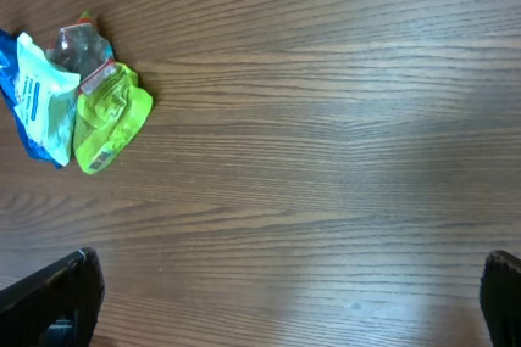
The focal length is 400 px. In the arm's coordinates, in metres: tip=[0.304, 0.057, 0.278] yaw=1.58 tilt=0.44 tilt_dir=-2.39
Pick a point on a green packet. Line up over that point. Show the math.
Green packet: at (112, 104)
Spot straight below the gripper: (385, 132)
Gap right in the image: about -0.290 m
Gap up in the image: about 0.022 m
Image right, in the arm's axes = (cos(yaw), sin(yaw)) = (cos(1.58), sin(1.58)) = (-0.009, 1.000)
Image up, in the arm's axes = (-sin(yaw), cos(yaw)) = (-1.000, -0.009)
Move = gap right * image right + gap up * image up = -0.290 * (-0.009, 1.000) + 0.022 * (-1.000, -0.009) = (-0.019, -0.290) m
Target = tip + move = (0.304, 0.057) + (-0.019, -0.290) = (0.285, -0.233) m
Length of the move = sqrt((-0.019)^2 + (-0.290)^2) = 0.291 m
Lined up to begin with (within 0.02 m)? 0.291 >= 0.02, so no
